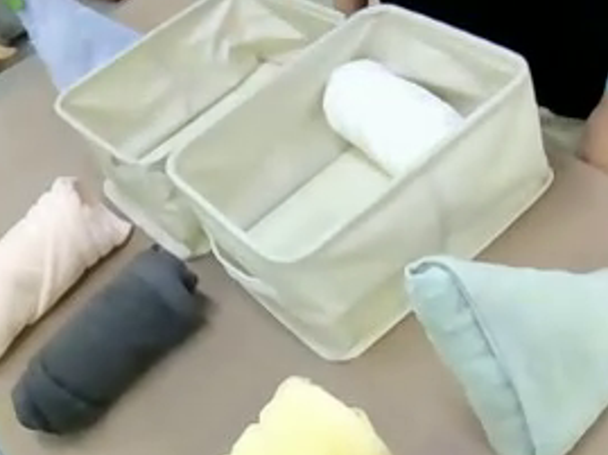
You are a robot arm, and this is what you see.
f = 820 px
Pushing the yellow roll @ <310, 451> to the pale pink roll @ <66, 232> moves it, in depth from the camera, farther
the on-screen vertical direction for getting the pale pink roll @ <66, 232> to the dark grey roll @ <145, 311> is down
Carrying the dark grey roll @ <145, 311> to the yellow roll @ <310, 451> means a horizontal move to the right in the frame.
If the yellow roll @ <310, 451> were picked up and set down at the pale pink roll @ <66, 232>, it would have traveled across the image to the left.
